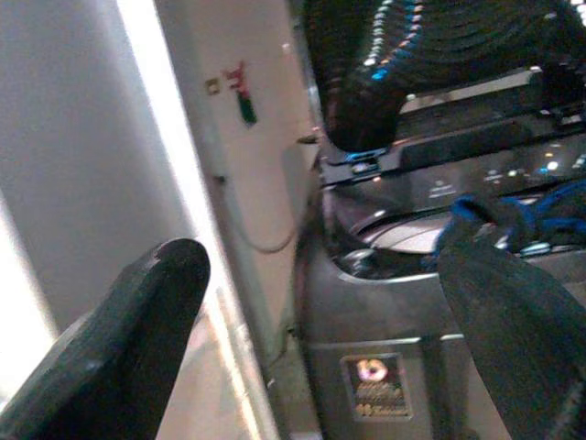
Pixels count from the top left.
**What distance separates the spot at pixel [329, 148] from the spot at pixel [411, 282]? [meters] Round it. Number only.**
0.38

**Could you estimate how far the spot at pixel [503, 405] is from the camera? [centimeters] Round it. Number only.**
8

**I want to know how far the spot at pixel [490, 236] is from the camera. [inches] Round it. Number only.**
11

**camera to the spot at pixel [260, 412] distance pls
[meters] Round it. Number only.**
0.31

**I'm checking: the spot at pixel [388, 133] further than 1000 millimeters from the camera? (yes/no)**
no

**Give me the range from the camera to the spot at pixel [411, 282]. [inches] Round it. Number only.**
11

